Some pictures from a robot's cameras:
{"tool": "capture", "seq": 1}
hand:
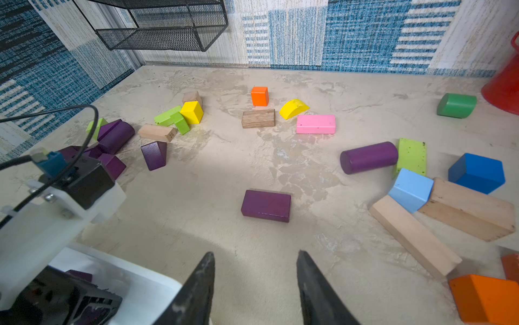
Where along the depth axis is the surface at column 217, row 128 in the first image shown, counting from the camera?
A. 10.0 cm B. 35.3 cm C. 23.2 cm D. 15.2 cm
B
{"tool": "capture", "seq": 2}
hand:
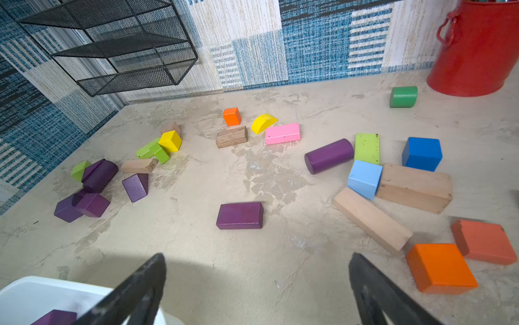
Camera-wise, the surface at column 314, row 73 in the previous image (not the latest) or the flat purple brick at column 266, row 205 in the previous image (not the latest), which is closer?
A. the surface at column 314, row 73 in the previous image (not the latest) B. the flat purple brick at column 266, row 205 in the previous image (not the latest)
B
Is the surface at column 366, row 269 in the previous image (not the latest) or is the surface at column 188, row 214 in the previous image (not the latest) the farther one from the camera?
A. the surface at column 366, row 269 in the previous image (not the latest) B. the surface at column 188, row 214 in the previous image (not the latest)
B
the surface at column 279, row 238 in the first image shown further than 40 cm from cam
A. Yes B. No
B
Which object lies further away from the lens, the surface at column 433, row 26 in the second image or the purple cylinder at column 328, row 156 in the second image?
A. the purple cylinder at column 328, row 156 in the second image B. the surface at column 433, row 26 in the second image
B
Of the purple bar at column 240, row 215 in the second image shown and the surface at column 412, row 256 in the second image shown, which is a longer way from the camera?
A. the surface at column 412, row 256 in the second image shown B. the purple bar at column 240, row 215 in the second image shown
B
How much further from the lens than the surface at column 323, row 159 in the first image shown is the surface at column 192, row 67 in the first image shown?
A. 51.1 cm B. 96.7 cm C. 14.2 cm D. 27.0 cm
D
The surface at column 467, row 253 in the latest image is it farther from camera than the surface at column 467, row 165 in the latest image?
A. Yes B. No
B
